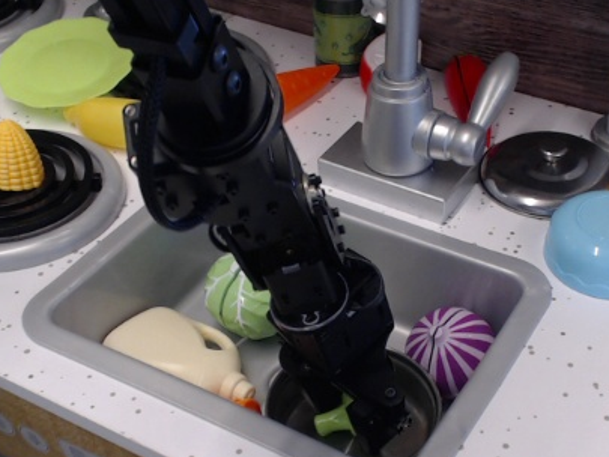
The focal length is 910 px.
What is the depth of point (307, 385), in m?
0.516
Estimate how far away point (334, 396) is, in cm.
54.0
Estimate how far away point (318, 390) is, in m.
0.526
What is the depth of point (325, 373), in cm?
47.3
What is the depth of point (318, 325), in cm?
43.5
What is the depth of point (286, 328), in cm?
44.0
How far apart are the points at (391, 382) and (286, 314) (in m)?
0.064
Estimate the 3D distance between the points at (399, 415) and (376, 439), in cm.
2.9
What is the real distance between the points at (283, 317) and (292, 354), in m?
0.066
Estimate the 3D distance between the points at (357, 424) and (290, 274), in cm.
10.4
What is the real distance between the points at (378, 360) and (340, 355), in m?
0.020
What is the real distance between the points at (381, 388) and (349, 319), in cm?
3.8
